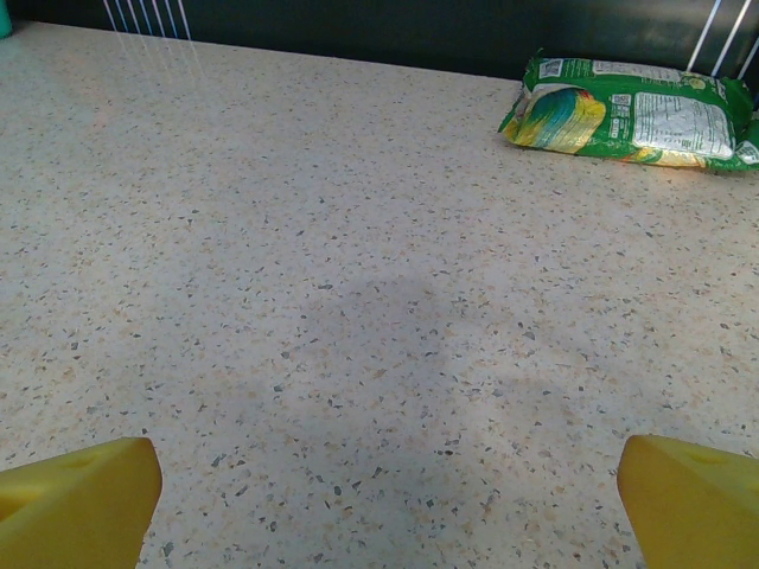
The in-plane displacement between the gripper axis and the green snack packet at (629,113) amounts to 162 mm to the right and 42 mm up.
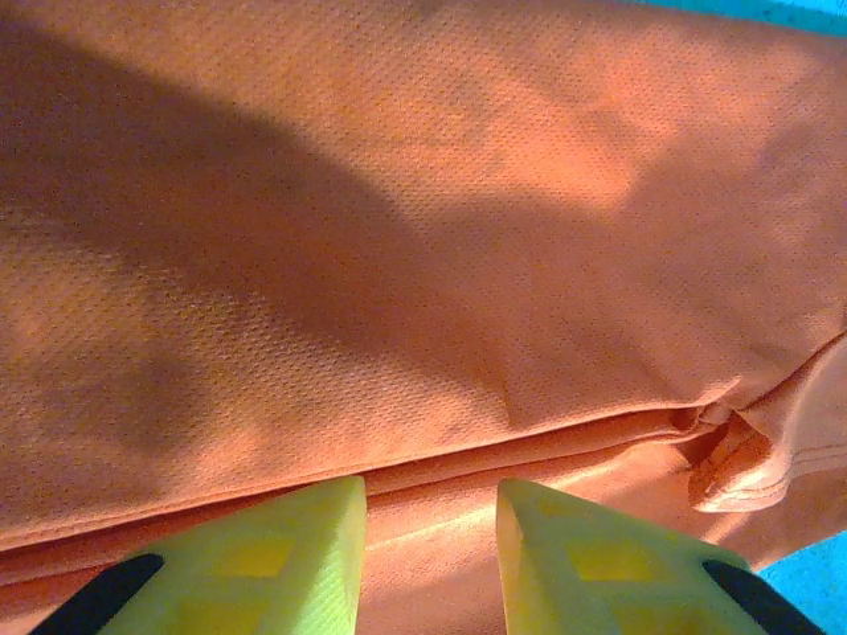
The in-plane displacement between the gripper axis and the shirt at (397,238) amounts to 9 mm to the left and 32 mm up.
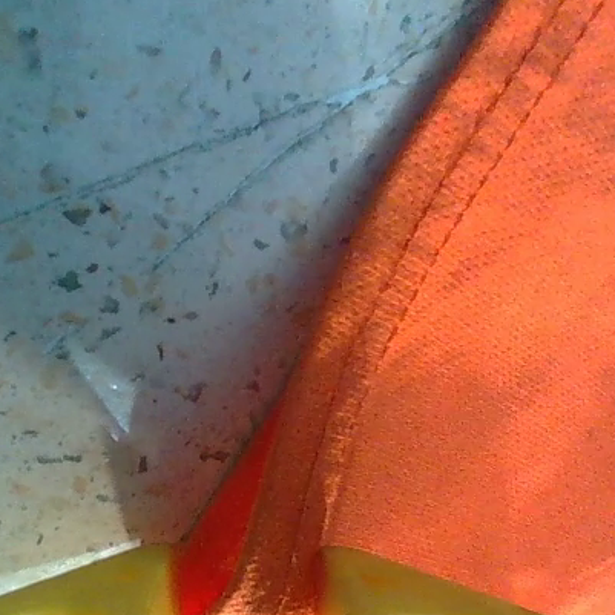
The in-plane displacement between the gripper axis and the t-shirt at (516,344) amounts to 48 mm to the right and 27 mm up.
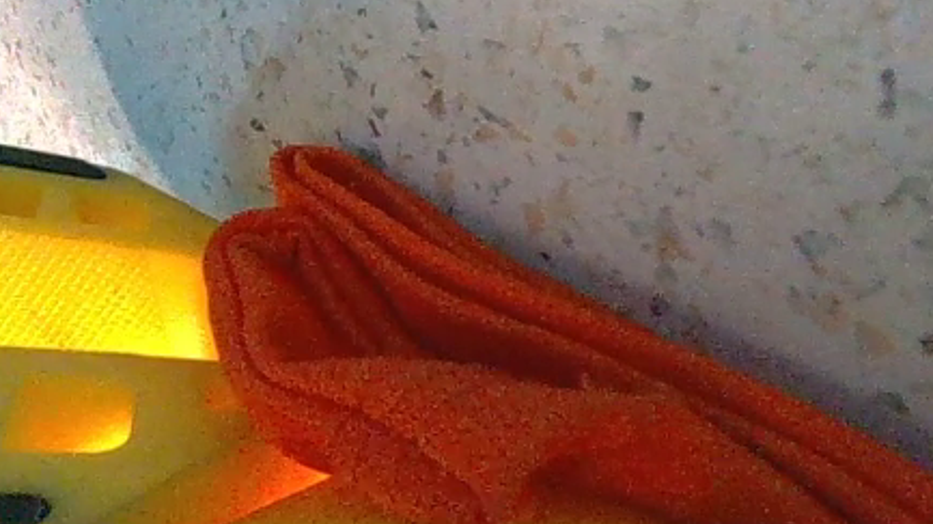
The in-plane displacement between the gripper axis and the t-shirt at (460,380) amounts to 0 mm to the right and 26 mm up.
